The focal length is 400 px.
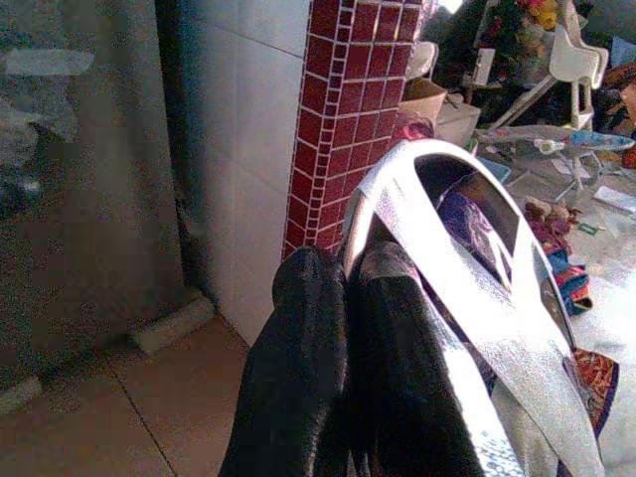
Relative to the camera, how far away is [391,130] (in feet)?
2.13

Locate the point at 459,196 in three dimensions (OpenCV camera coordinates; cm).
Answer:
(5.5, -1.5, 15.5)

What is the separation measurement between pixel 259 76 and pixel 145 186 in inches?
11.99

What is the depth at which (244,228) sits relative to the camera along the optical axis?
2.715 ft

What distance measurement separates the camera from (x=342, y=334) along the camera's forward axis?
65 mm

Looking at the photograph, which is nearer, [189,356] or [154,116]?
[154,116]

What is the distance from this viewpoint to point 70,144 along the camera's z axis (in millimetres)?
615

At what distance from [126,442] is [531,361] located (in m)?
0.89

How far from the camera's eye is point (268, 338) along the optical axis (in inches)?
2.61

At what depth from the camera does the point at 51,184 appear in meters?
0.63

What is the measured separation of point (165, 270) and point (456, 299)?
859mm

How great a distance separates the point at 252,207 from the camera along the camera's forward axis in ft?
2.55

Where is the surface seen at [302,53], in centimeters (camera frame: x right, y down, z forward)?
(-2.0, -24.6, 54.7)

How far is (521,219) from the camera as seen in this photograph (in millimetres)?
183

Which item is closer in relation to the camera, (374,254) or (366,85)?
(374,254)

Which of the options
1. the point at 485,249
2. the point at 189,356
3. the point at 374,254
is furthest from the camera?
the point at 189,356

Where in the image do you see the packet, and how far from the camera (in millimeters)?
(469, 221), 149 millimeters

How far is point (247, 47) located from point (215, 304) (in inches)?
26.21
